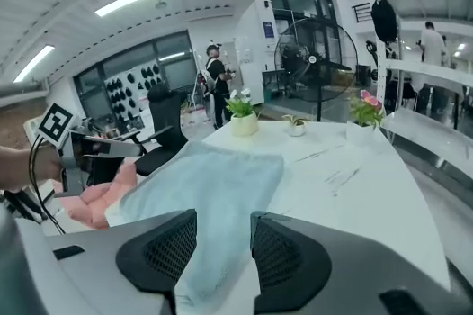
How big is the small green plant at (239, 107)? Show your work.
Real size ≈ 9.0 cm
Edge pixels: (238, 94), (241, 117)
Size in pixels = √((241 - 238)² + (117 - 94)²) = 23 px
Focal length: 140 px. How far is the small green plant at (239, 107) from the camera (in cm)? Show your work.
Depth = focal length · real size / size in pixels = 140 · 9.0 / 23 = 54.8 cm
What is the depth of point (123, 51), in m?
2.668
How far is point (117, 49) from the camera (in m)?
2.477
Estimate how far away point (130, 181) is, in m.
0.922
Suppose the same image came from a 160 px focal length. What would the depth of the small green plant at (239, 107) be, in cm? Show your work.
Depth = focal length · real size / size in pixels = 160 · 9.0 / 23 = 62.6 cm
